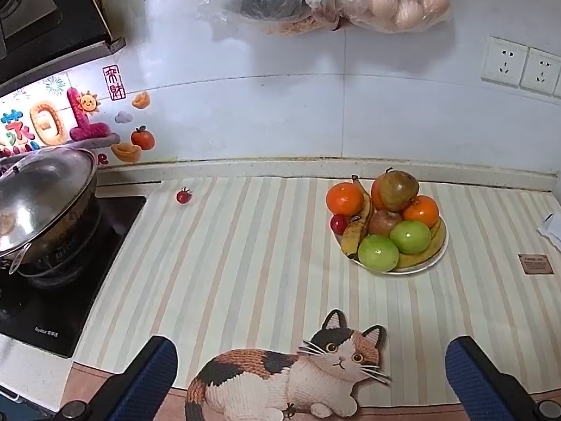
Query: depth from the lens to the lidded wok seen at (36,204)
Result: 43.4 cm
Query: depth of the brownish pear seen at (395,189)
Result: 50.2 cm
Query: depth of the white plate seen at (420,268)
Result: 51.2 cm
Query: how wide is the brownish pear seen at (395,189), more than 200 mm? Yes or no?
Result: no
